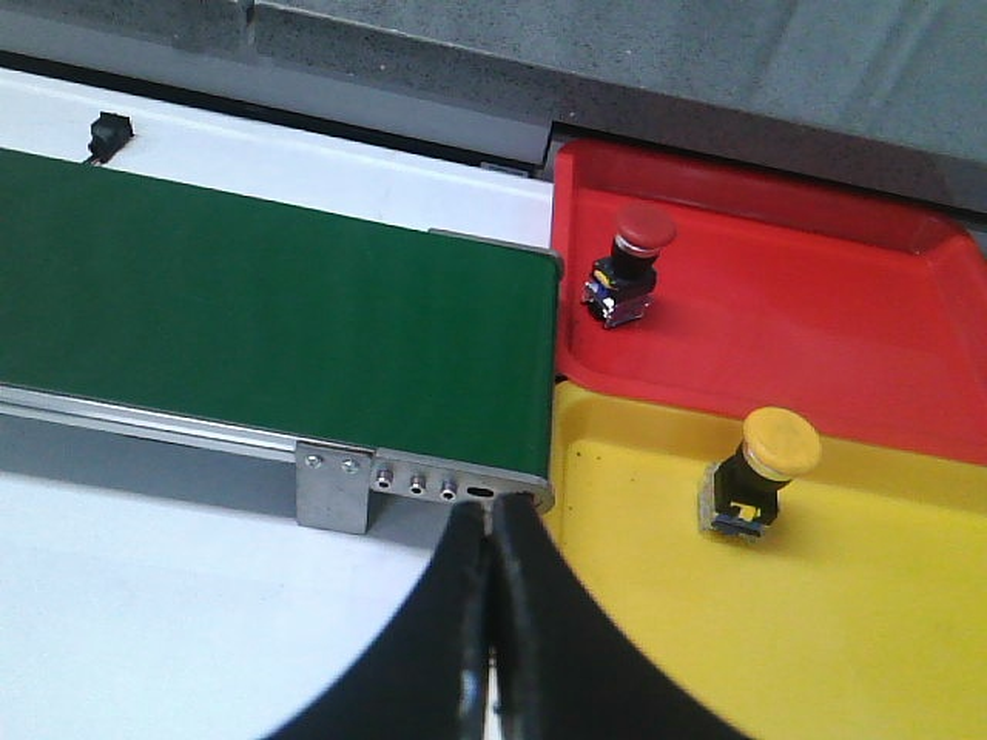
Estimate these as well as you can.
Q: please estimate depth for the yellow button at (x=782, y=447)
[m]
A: 0.355 m.
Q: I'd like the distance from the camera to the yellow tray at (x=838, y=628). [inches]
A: 15.0 in.
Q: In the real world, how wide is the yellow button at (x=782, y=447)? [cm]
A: 3.6 cm.
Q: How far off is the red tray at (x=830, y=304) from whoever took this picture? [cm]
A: 55.0 cm.
